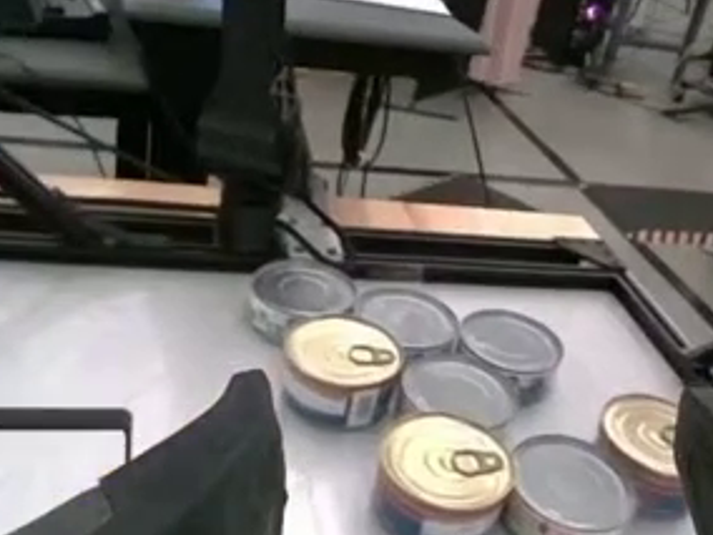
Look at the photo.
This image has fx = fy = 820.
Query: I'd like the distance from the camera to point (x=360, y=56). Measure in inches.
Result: I'd estimate 41 in.
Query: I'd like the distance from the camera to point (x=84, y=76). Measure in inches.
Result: I'd estimate 39 in.
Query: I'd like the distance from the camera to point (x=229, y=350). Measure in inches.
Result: I'd estimate 25 in.
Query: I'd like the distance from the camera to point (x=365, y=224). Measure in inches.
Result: I'd estimate 34 in.
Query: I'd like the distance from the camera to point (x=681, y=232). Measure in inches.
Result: I'd estimate 123 in.
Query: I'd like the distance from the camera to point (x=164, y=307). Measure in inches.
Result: I'd estimate 27 in.
